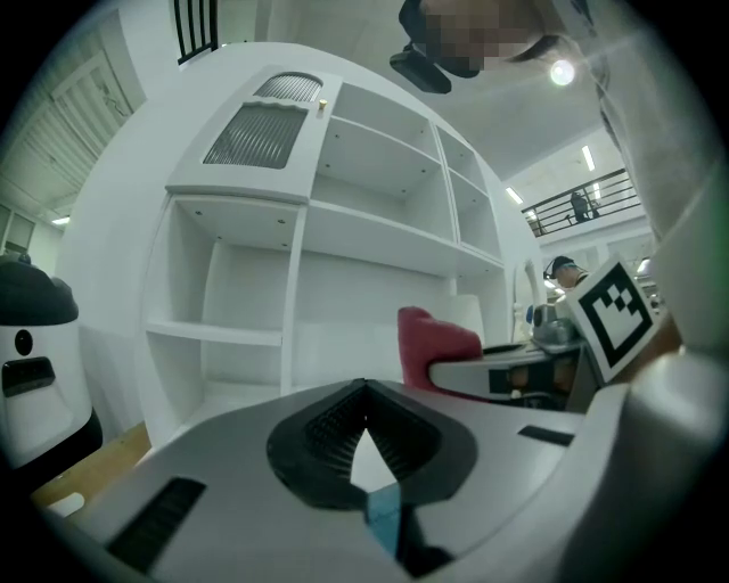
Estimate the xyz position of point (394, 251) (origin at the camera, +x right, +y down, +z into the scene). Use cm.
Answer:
(9.7, -12.8, 49.5)

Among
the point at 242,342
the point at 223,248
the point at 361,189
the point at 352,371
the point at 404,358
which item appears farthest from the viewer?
the point at 361,189

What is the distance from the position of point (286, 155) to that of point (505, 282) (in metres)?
0.755

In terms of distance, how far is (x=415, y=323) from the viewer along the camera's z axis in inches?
6.23

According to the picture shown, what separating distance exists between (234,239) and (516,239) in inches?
71.10

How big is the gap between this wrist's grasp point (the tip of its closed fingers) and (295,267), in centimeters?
24.1

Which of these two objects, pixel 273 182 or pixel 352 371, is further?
pixel 352 371

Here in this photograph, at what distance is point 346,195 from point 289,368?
0.600 m

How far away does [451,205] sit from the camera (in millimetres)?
447

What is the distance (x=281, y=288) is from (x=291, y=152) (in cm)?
35.7

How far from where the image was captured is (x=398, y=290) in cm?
64.4

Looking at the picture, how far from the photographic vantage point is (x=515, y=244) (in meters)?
1.078

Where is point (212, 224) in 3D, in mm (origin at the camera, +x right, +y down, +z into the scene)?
(-351, -163, 311)

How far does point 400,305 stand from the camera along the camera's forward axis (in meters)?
0.641

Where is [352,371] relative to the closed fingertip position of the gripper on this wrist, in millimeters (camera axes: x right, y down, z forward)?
(-39, 209, 438)

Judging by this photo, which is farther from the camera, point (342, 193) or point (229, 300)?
point (342, 193)

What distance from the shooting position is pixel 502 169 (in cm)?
290.8

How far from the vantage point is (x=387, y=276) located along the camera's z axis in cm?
63.4

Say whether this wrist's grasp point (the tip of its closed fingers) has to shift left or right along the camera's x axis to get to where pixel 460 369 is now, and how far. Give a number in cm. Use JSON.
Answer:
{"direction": "right", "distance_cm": 7.2}

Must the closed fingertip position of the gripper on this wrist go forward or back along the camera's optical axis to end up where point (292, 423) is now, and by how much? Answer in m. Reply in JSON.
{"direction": "back", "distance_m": 0.053}

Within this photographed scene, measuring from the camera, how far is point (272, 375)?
0.455 metres

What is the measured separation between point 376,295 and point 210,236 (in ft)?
1.816

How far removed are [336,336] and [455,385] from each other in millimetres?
458

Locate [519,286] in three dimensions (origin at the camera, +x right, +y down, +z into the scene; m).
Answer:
(1.141, -0.056, 0.981)

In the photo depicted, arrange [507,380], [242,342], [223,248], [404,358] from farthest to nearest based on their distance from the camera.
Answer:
[223,248] > [242,342] > [404,358] > [507,380]

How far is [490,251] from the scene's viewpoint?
1.849 feet

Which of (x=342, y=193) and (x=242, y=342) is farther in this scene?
(x=342, y=193)
